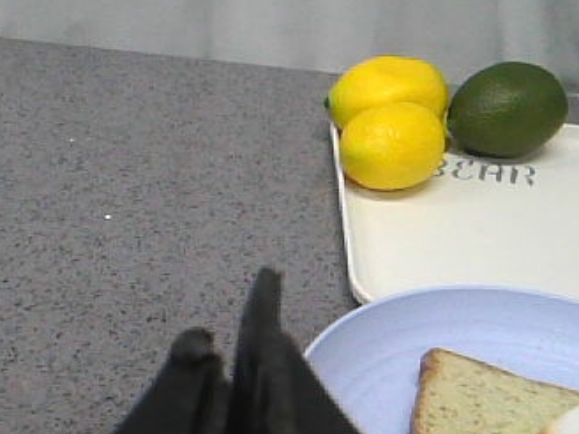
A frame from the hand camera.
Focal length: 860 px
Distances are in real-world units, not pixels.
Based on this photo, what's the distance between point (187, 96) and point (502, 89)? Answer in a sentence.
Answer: A straight line from point (187, 96) to point (502, 89) would be 23.7 cm long.
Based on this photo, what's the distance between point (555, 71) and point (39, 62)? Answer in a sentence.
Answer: A straight line from point (555, 71) to point (39, 62) would be 44.0 cm long.
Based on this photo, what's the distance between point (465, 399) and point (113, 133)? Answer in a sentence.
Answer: A straight line from point (465, 399) to point (113, 133) would be 33.5 cm long.
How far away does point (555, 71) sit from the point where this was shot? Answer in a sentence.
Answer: From where the picture was taken, point (555, 71) is about 76.3 cm away.
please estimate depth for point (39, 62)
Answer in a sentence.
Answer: The depth at point (39, 62) is 70.1 cm.
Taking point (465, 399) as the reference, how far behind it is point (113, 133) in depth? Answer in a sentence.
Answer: The distance from the camera to point (113, 133) minus the distance to point (465, 399) comes out to 23.4 cm.
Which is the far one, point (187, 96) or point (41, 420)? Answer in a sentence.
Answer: Of the pair point (187, 96) and point (41, 420), the one farther out is point (187, 96).
